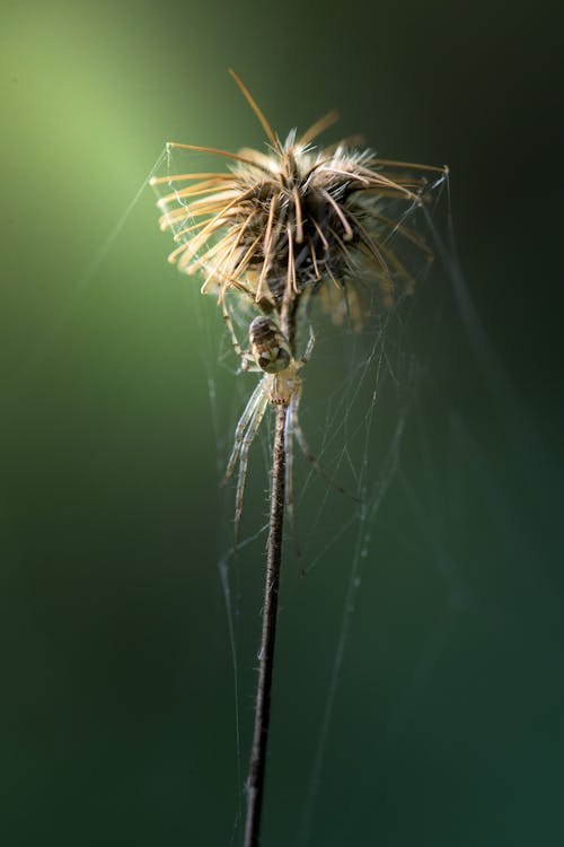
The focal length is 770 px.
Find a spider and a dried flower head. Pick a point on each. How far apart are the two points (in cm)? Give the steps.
Spider: pixel (266, 394), depth: about 5.5 cm
Dried flower head: pixel (292, 218), depth: about 4.8 cm
Gap in the image plane: about 1.1 cm
Depth gap = 5.5 - 4.8 = 0.7 cm
Distance = sqrt(gap in the image plane^2 + depth gap^2) = sqrt(1.1^2 + 0.7^2) = 1.3 cm
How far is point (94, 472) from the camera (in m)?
0.068
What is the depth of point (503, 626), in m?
0.077
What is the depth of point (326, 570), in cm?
7.4
